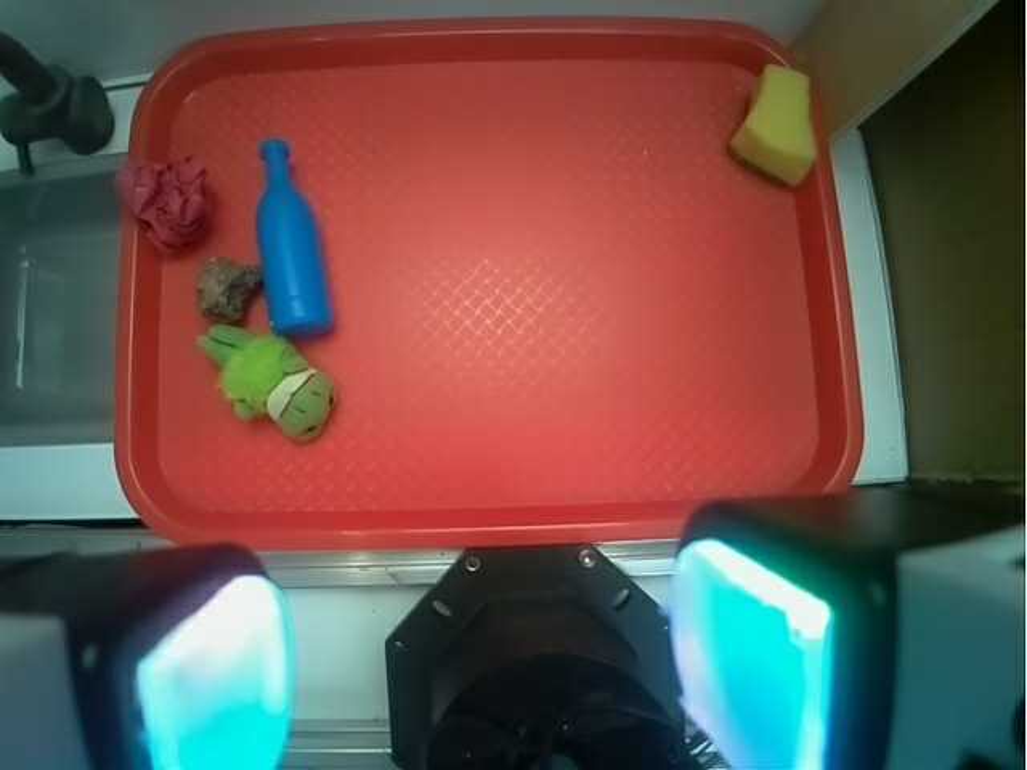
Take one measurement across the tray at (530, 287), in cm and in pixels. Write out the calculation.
Physical size ≈ 41.3 cm
Opposite edges: (121, 289), (847, 278)
Size in the image = √((847 − 121)² + (289 − 278)²) = 726 px
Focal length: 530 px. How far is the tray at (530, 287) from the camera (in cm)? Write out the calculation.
Distance from the camera = focal length × physical size / size in the image = 530 × 41.3 / 726 = 30.2 cm
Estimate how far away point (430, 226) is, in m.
0.304
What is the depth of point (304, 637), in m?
0.285
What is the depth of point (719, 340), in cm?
30.1
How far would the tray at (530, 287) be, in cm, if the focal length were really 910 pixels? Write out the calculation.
Distance from the camera = focal length × physical size / size in the image = 910 × 41.3 / 726 = 51.8 cm
